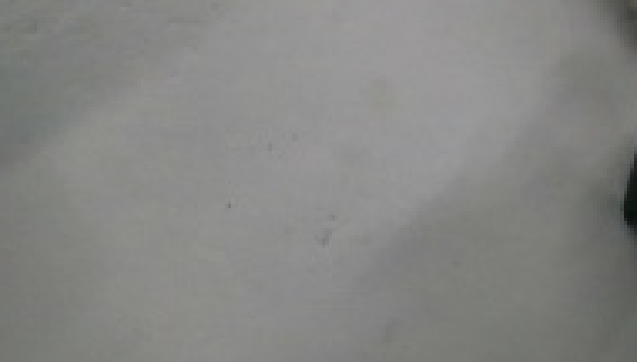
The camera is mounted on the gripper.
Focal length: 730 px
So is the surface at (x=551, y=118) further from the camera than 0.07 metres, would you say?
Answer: yes
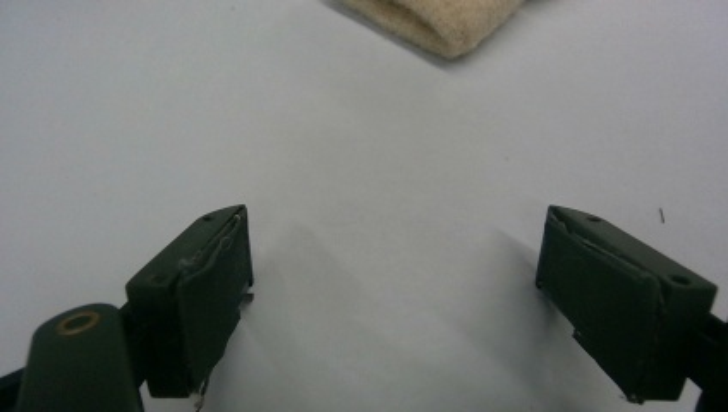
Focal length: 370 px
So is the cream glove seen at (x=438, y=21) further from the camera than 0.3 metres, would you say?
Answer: no
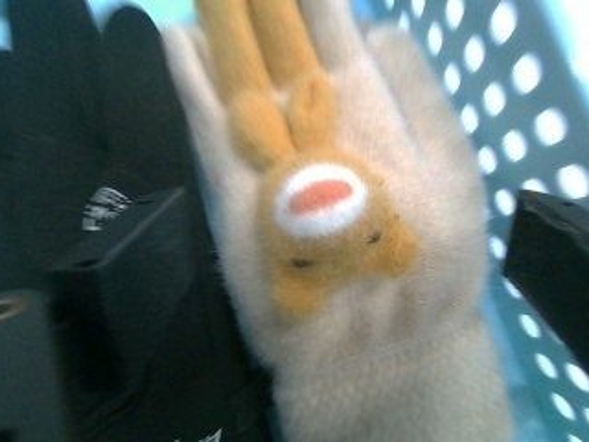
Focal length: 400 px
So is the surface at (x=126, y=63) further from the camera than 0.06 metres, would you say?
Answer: yes
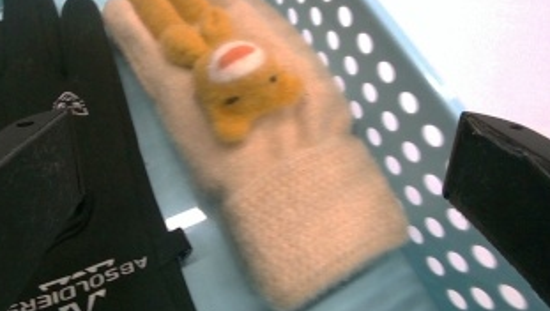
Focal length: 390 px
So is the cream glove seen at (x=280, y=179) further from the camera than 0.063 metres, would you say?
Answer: yes
